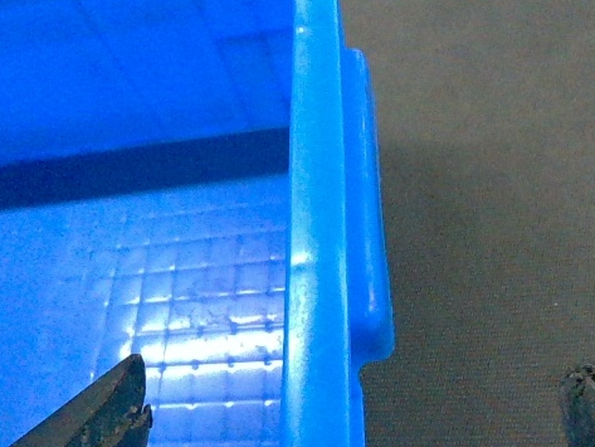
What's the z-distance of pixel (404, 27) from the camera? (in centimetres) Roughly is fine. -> 43 cm from the camera.
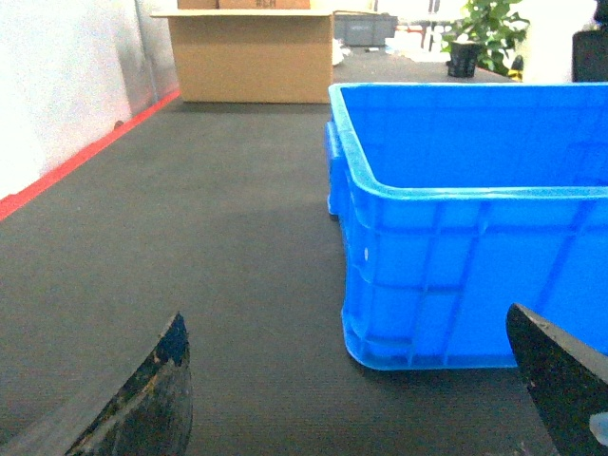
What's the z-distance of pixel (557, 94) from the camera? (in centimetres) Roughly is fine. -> 49 cm from the camera.
